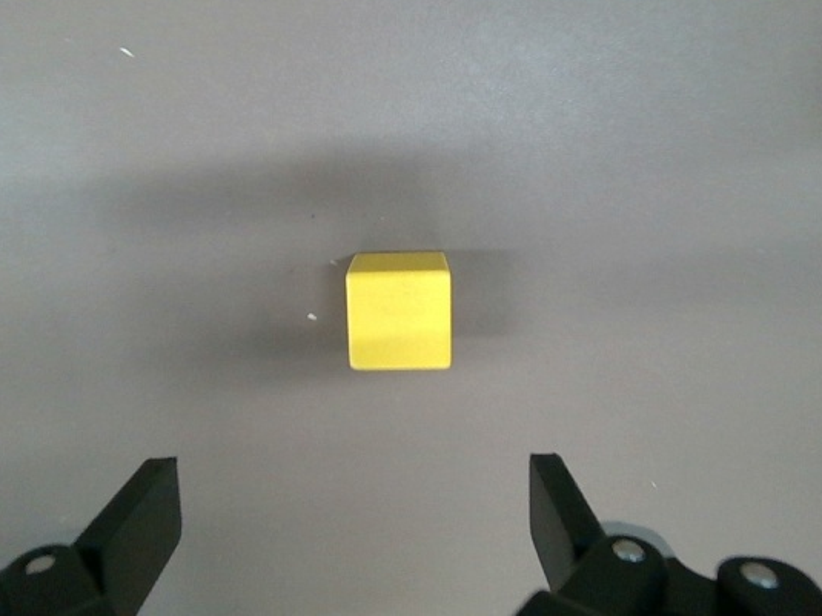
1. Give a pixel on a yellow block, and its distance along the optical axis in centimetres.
(400, 311), 29 centimetres
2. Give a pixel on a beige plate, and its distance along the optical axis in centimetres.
No beige plate in view, so I can't say.
